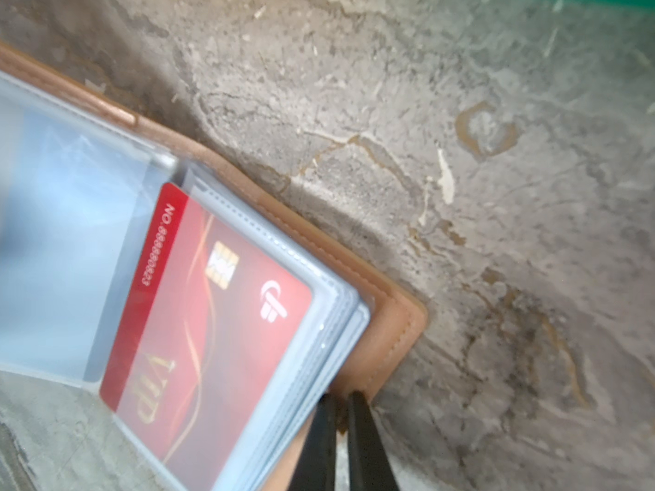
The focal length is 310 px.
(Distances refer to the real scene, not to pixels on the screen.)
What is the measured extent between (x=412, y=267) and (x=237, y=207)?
0.166ft

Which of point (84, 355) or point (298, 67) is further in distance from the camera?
point (84, 355)

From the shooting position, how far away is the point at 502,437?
0.09 metres

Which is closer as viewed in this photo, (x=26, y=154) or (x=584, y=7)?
(x=584, y=7)

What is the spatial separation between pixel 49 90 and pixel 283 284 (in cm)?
9.1

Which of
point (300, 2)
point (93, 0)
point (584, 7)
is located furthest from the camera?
point (93, 0)

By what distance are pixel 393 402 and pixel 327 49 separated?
0.10 metres

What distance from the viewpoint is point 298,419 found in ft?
0.30

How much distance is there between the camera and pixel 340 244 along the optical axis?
0.298ft

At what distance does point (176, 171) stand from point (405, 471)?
0.303ft

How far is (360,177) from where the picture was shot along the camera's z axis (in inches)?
3.37

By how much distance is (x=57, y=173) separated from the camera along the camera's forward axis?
0.308 ft

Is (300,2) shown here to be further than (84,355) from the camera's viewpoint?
No

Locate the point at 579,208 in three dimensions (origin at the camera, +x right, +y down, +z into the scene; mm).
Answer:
(59, -8, 68)

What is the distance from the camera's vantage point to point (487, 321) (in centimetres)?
8.1

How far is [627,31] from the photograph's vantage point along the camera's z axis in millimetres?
59

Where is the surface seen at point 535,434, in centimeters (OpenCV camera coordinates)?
(5.6, 4.8, 8.2)

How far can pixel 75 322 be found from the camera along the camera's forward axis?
0.11 meters

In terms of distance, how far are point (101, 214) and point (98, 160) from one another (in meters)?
0.01

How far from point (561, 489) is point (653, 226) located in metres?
0.07

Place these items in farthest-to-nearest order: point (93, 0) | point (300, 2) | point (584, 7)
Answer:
point (93, 0) → point (300, 2) → point (584, 7)

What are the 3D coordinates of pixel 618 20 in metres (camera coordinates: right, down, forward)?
(0.061, -0.044, 0.059)

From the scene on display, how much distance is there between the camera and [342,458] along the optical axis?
105 mm
